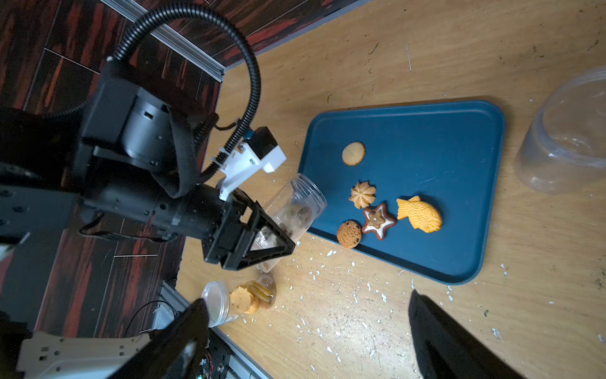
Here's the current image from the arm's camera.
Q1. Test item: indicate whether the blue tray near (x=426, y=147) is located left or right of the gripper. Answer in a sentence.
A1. Compared with the jaws, the blue tray is off to the right.

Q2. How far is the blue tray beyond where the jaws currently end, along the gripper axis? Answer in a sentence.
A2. In the pointing direction, the distance still to close between the jaws and the blue tray is 23.7 cm.

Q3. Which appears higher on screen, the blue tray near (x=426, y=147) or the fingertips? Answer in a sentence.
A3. The blue tray near (x=426, y=147) is higher in the 2D image.

